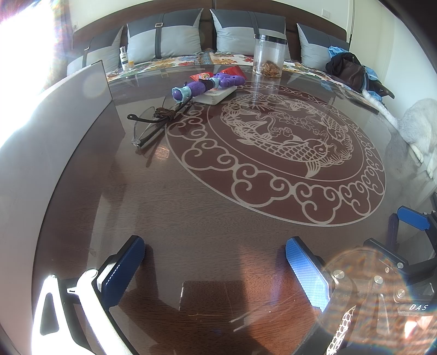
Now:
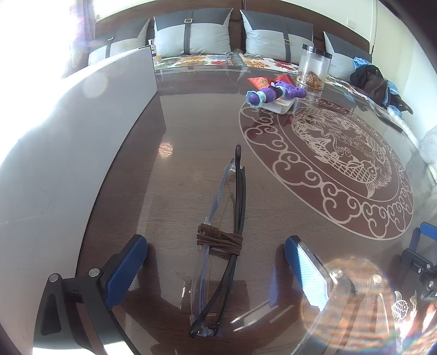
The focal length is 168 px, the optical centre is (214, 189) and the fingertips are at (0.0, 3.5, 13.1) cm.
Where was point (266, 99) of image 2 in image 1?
[192, 93]
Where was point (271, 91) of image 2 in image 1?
[197, 83]
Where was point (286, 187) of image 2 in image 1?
[190, 172]
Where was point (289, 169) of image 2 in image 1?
[200, 155]
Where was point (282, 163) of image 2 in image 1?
[193, 151]
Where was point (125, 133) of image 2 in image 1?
[77, 143]
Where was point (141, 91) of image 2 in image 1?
[92, 104]
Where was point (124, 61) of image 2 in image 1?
[71, 82]
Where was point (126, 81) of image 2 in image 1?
[75, 99]
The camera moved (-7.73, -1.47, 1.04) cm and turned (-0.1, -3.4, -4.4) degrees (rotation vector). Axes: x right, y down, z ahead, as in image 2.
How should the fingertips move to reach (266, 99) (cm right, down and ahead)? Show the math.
In image 1: (192, 93)
Lens distortion: too large to triangulate
Estimated depth ≈ 19.2 cm
Right of the camera ≈ 6.9 cm
Down from the camera ≈ -11.8 cm
From the fingertips = (right, down, depth) − fingertips = (6.9, -11.8, 19.2) − (0.0, 3.5, 13.1) = (6.9, -15.3, 6.1) cm
Would the fingertips close on that exact spot? no
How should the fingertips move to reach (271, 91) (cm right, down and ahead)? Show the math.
In image 1: (197, 83)
Lens distortion: too large to triangulate
Estimated depth ≈ 19.0 cm
Right of the camera ≈ 7.7 cm
Down from the camera ≈ -13.3 cm
From the fingertips = (right, down, depth) − fingertips = (7.7, -13.3, 19.0) − (0.0, 3.5, 13.1) = (7.7, -16.8, 5.9) cm
Would the fingertips close on that exact spot? no
